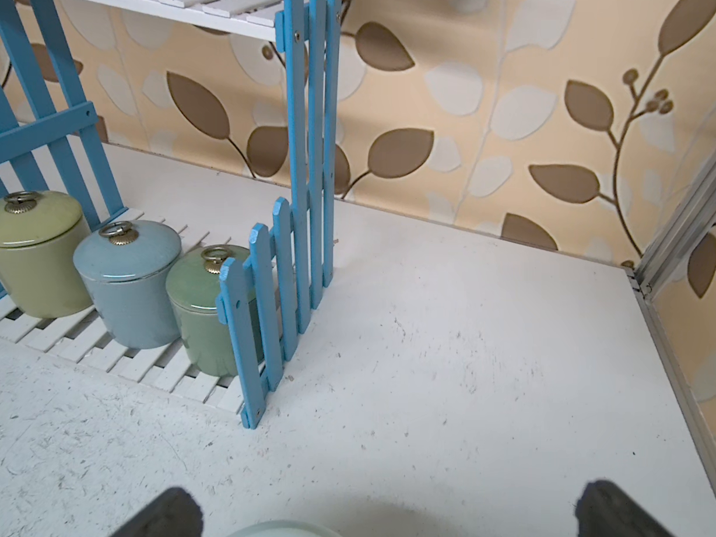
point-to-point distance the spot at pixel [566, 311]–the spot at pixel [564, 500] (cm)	24.5
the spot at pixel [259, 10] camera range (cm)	28.3
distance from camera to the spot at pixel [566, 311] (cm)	50.2
